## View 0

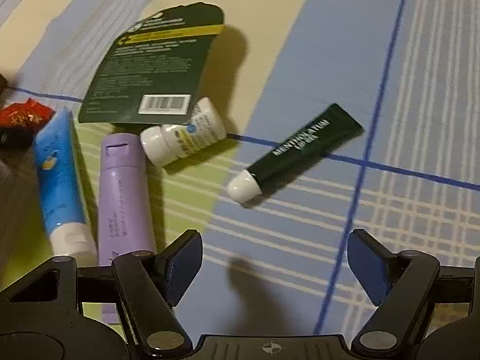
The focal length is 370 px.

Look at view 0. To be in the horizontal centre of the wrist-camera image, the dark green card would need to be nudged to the right.
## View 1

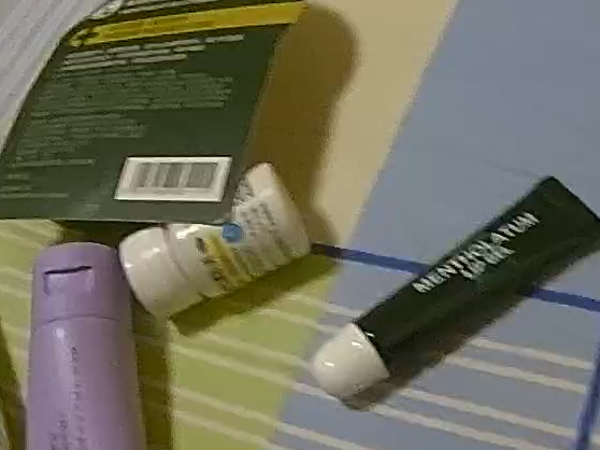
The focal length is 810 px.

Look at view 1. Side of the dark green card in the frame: left.
